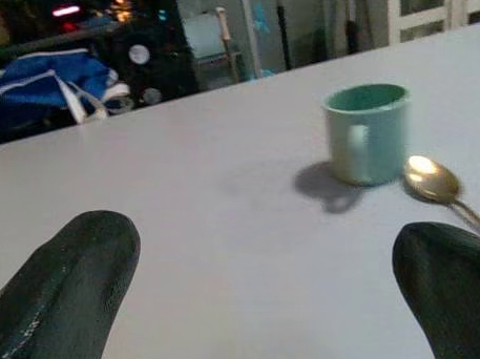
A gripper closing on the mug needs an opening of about 69 millimetres.
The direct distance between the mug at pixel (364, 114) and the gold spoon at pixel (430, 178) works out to 83 millimetres.
